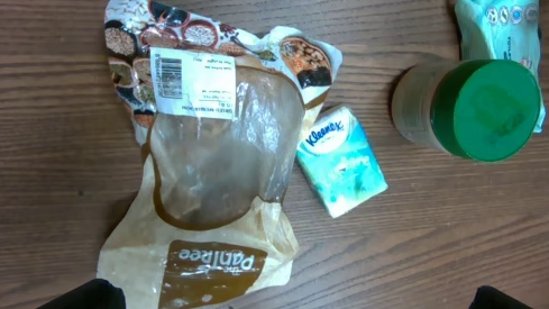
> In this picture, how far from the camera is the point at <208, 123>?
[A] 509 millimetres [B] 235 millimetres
[B] 235 millimetres
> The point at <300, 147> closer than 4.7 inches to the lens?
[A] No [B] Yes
[A] No
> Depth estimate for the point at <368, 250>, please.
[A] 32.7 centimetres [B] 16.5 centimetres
[A] 32.7 centimetres
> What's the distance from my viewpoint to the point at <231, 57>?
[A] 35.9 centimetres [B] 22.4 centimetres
[B] 22.4 centimetres
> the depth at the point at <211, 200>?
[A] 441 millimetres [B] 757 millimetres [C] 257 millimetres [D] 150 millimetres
[C] 257 millimetres
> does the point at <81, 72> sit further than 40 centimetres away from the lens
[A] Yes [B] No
[B] No
